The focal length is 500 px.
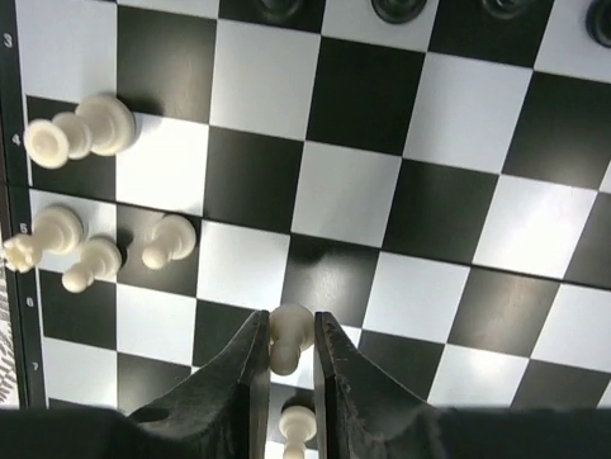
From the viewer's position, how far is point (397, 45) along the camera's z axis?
15.0 cm

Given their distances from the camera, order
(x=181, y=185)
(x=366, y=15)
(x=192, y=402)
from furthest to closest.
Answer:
1. (x=181, y=185)
2. (x=366, y=15)
3. (x=192, y=402)

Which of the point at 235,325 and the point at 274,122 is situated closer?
the point at 274,122

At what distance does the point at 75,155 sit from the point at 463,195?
119 millimetres

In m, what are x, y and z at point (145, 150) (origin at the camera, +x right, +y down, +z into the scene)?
(-0.054, -0.026, 0.168)

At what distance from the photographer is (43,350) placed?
0.201 metres

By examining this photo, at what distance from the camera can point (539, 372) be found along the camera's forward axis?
183 mm

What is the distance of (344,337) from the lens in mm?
119

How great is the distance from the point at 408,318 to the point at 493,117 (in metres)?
0.074

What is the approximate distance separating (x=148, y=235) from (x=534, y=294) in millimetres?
138

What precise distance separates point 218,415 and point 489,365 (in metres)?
0.140

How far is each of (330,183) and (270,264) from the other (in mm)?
37

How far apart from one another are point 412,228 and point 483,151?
33mm

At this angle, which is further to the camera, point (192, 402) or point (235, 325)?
point (235, 325)

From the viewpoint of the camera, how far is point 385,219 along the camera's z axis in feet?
0.552

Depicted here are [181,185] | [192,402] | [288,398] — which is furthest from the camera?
[288,398]

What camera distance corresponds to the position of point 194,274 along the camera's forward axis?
18.2 centimetres

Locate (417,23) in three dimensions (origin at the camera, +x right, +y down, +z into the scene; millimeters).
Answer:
(32, -59, 148)

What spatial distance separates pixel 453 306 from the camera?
0.581 feet

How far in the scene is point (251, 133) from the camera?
0.163 m

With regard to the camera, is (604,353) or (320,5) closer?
(320,5)

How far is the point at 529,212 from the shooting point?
0.163 metres

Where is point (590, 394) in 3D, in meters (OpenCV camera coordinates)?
(0.108, 0.063, 0.185)
